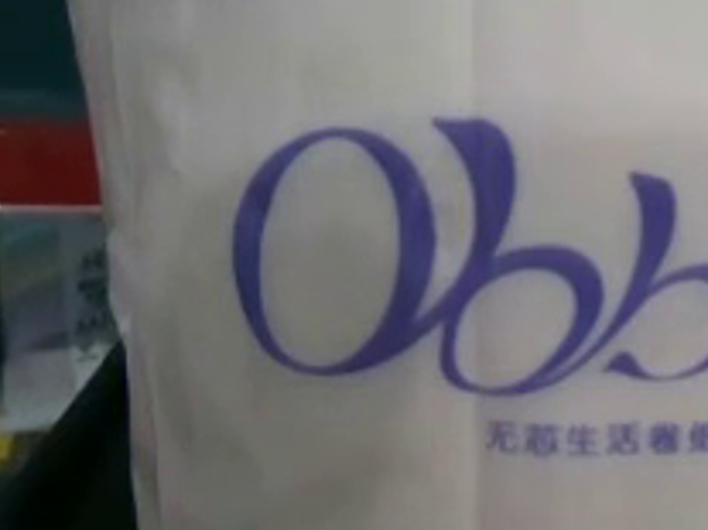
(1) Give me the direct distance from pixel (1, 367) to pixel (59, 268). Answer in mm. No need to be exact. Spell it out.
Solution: Eighty millimetres.
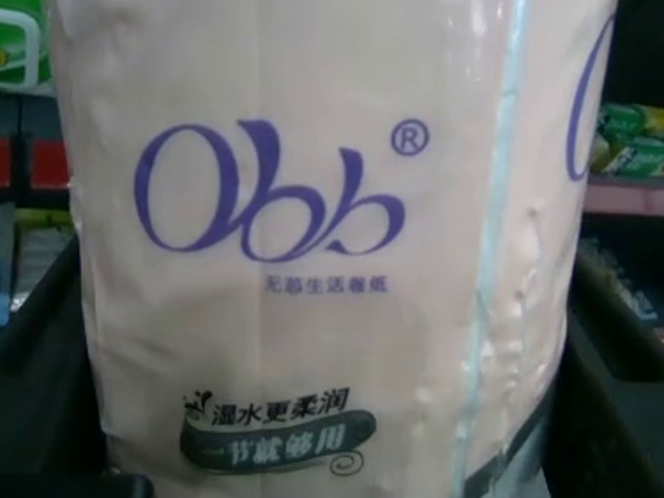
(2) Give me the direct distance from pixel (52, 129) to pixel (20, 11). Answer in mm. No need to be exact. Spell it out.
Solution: Ninety-five millimetres.
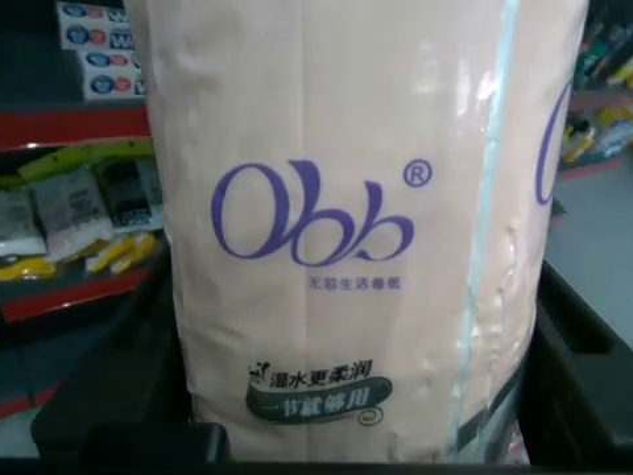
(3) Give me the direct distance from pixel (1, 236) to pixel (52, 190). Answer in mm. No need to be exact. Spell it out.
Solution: One hundred twenty-five millimetres.
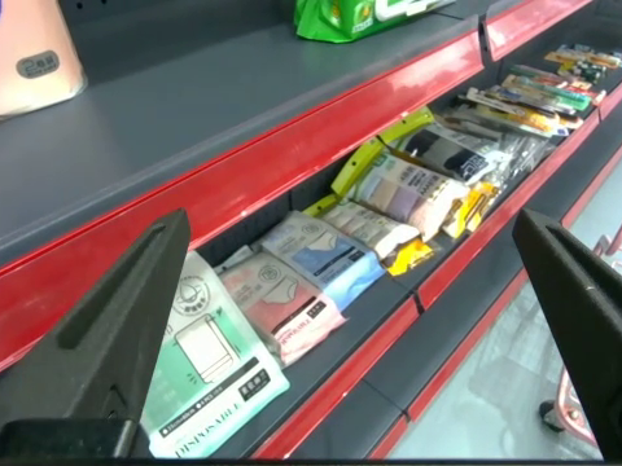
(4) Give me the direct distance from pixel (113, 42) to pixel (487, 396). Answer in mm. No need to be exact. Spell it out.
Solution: One thousand one hundred six millimetres.
